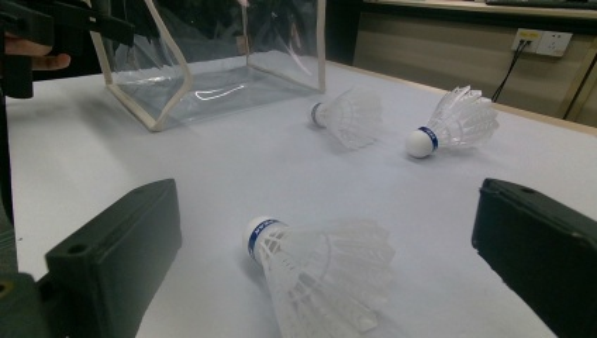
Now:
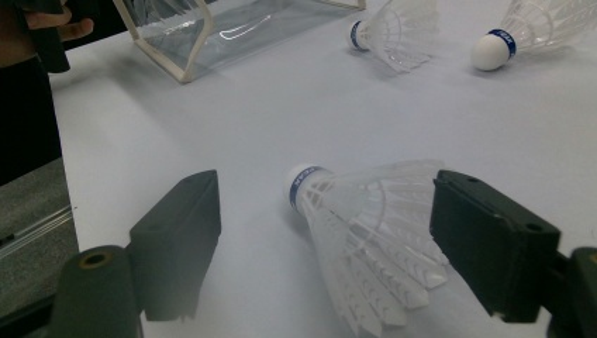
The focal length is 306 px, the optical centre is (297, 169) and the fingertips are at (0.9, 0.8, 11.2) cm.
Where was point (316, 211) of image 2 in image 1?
[273, 256]
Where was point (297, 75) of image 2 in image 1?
[262, 139]
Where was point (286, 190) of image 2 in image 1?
[245, 239]
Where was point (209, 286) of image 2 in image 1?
[159, 325]
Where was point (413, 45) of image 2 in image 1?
[361, 129]
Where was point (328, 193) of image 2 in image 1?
[285, 240]
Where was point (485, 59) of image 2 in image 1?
[415, 149]
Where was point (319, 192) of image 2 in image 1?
[277, 240]
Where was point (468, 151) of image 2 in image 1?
[399, 219]
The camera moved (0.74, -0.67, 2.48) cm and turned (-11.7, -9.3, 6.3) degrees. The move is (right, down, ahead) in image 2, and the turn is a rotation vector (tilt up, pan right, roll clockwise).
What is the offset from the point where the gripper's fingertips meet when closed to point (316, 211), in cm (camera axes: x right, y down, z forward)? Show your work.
In image 1: (273, 256)
Lens distortion: small
Corrected for the turn = (273, 256) rotated by (11.7, 9.3, -6.3) degrees = (329, 191)
Shift in y = 191 - 211 = -20 px
Pixels from centre = 191 - 169 = 22 px
Depth = (focal length * move down - pixels from centre * move ahead) / shift = (306 * (-0.67) - 22 * 2.48) / (-20) = (-205.02 - 54.56) / (-20) = -259.58 / (-20) = 13.0 cm
Right of the camera = (x - centre x) * depth / focal length = (316 - 297) * 13.0 / 306 = 0.8 cm
Down from the camera = (y - centre y) * depth / focal length = (211 - 169) * 13.0 / 306 = 1.8 cm
From the fingertips = (right, down, depth) - fingertips = (0.8, 1.8, 13.0) - (0.9, 0.8, 11.2) = (-0.1, 1.0, 1.8) cm
Would closing now pinch that exact spot? maybe
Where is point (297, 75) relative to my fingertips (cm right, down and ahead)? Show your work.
In image 1: (262, 139)
Lens distortion: small
Corrected for the turn = (262, 139) rotated by (11.7, 9.3, -6.3) degrees = (305, 76)
Shift in x = 305 - 297 = 8 px, too small to triangulate
Estimated depth ~ 27.9 cm
Right of the camera = (x - centre x) * depth / focal length = (297 - 297) * 27.9 / 306 = 0.0 cm
Down from the camera = (y - centre y) * depth / focal length = (75 - 169) * 27.9 / 306 = -8.6 cm
From the fingertips = (right, down, depth) - fingertips = (0.0, -8.6, 27.9) - (0.9, 0.8, 11.2) = (-0.9, -9.4, 16.7) cm
Would closing now pinch that exact spot? no
